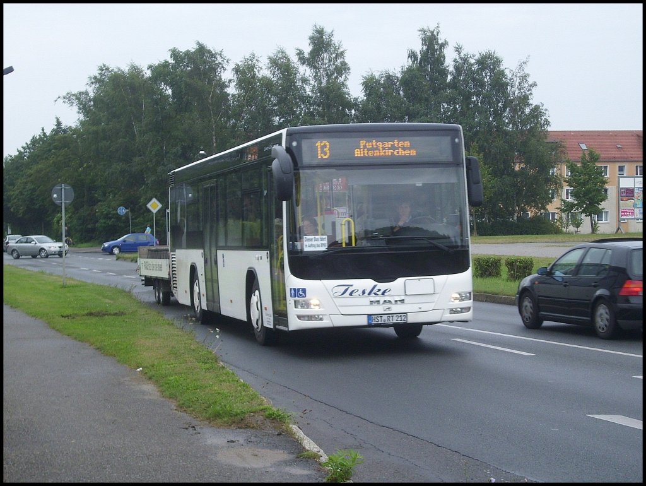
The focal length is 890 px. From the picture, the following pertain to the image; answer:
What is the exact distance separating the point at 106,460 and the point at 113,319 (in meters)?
11.1

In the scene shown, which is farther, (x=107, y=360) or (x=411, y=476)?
(x=107, y=360)

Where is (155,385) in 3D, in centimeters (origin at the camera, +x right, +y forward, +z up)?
(-174, 930, -148)

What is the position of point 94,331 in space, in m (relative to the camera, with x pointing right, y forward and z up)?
(-3.69, 14.46, -1.43)

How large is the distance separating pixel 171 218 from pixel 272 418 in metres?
13.4

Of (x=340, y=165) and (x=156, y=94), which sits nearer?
(x=340, y=165)

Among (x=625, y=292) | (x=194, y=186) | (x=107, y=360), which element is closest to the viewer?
(x=107, y=360)

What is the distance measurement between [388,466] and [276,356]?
6482mm

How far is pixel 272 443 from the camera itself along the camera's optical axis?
661cm

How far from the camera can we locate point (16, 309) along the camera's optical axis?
65.8 ft

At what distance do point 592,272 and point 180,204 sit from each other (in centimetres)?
887

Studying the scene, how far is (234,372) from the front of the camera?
33.6 feet

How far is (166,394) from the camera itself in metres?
8.66

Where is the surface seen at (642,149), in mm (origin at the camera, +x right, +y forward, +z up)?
(1665, 4660, 488)

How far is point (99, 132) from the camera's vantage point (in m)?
75.2

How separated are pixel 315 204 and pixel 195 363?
9.09 feet

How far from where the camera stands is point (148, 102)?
73.9 metres

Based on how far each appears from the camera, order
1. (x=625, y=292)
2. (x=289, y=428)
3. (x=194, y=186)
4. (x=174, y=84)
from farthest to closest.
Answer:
(x=174, y=84) → (x=194, y=186) → (x=625, y=292) → (x=289, y=428)

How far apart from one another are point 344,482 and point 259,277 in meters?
8.05

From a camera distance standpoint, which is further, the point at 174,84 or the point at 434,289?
the point at 174,84

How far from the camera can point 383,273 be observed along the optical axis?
12.1 metres

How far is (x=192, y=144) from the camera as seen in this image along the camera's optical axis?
7419 cm

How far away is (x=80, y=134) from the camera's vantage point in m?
78.9
